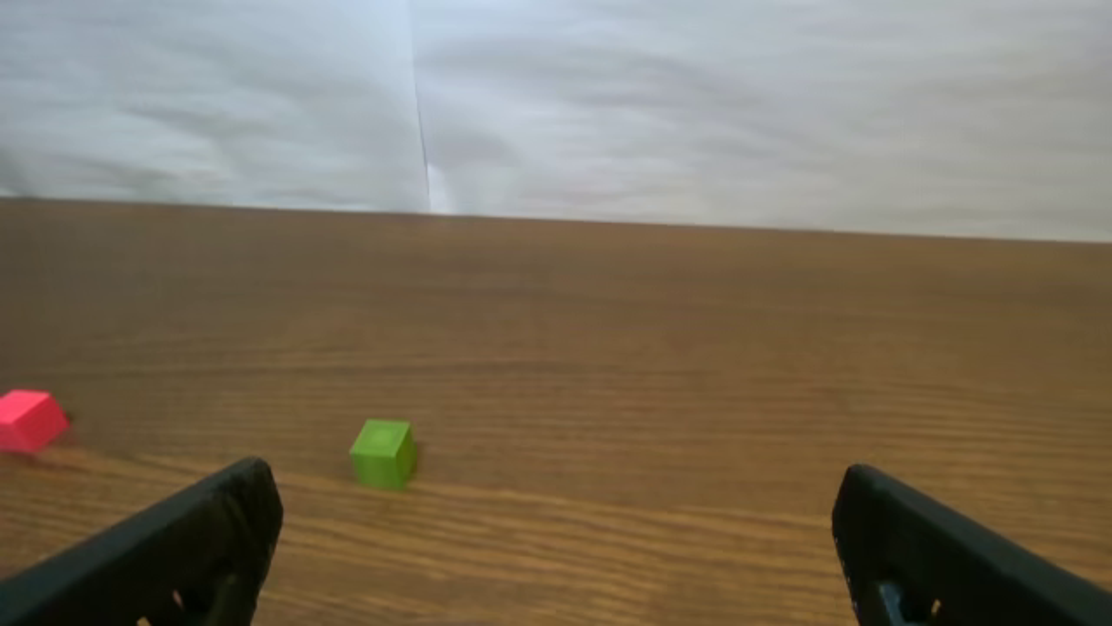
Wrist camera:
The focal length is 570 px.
If only the left half of the picture were kept, would the pink cube near (28, 419) be cropped out?
(A) yes (B) no
=> B
Suppose the robot spins its wrist half a turn around the camera's viewing axis. Would the green cube near (384, 454) then appear right or left of the pink cube near (28, 419)?
(A) left (B) right
=> A
